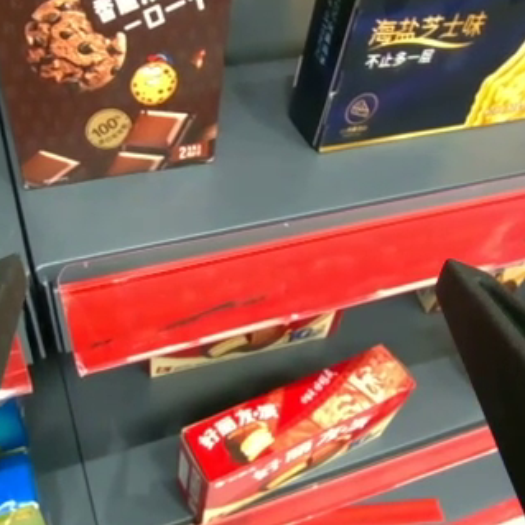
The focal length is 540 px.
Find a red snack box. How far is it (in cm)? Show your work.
Pixel: (252, 446)
Edge pixels: (180, 481), (413, 382)
Size in pixels = sqrt((413 - 180)^2 + (481 - 382)^2) = 253 px
Actual size ≈ 23.8 cm
Distance = focal length * actual size / size in pixels = 540 * 23.8 / 253 = 50.8 cm
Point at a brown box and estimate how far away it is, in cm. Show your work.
Pixel: (109, 60)
Edge pixels: (0, 91), (219, 91)
Size in pixels = 219 - 0 = 219 px
Actual size ≈ 8.0 cm
Distance = focal length * actual size / size in pixels = 540 * 8.0 / 219 = 19.7 cm
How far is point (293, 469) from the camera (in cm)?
50.6
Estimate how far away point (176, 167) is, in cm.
22.9
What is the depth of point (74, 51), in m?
0.18
